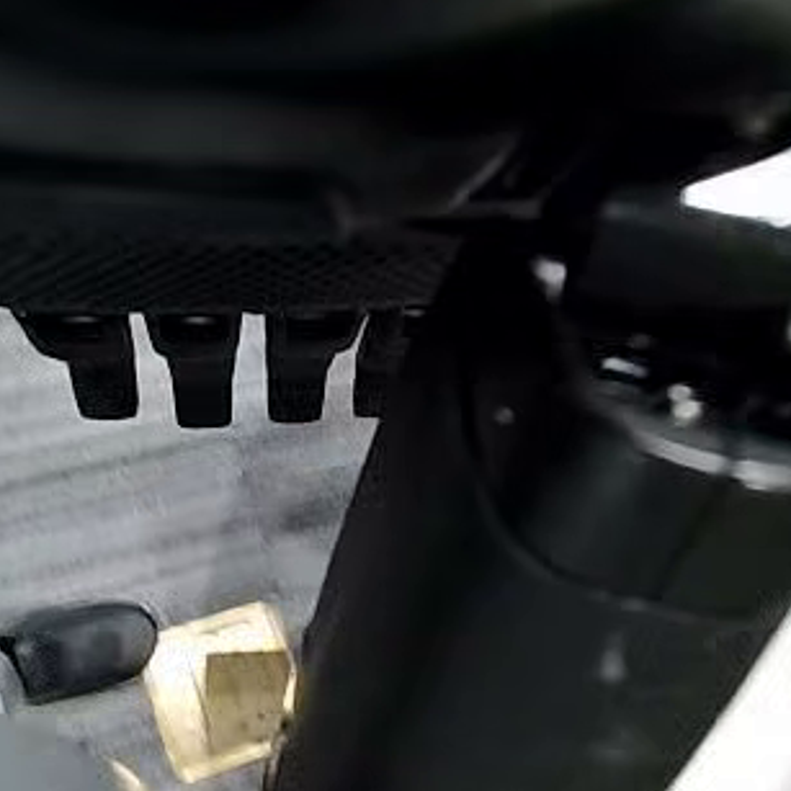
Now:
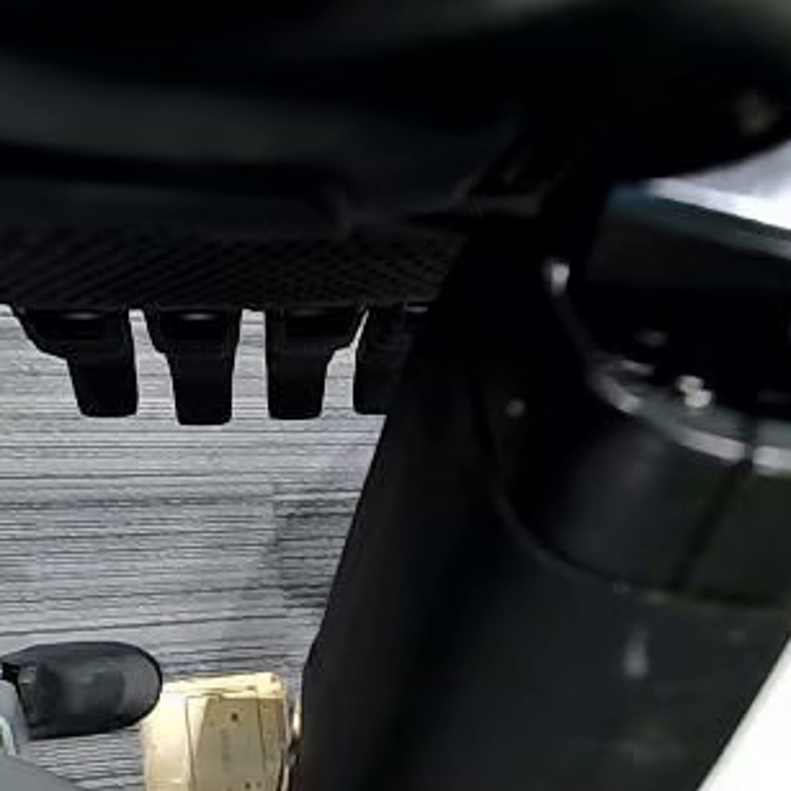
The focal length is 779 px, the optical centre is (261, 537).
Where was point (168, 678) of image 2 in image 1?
[162, 628]
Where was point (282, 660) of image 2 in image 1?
[270, 592]
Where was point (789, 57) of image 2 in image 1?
on the gripper
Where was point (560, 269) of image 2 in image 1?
on the gripper
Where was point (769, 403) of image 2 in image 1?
on the gripper
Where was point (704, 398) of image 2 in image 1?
on the gripper
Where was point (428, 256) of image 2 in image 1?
on the gripper
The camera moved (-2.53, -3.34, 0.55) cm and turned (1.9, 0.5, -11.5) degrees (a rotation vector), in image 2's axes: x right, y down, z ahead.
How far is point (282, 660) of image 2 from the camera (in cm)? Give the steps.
Same point in image 1: (270, 592)
Lens distortion: small
With the camera's turn undone = (270, 592) rotated by (-1.9, -0.5, 11.5) degrees = (249, 618)
Parallax in y = 618 - 660 = -42 px
Pixels from centre = 618 - 537 = 81 px
Depth = (focal length · move down - pixels from centre · move ahead) / parallax = (779 · (-3.34) - 81 · 0.55) / (-42) = (-2601.86 - 44.55) / (-42) = -2646.41 / (-42) = 63.0 cm
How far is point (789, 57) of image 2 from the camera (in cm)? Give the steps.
Same point in image 1: it moves with the camera, so can't triangulate
Estimated depth ≈ 4.2 cm
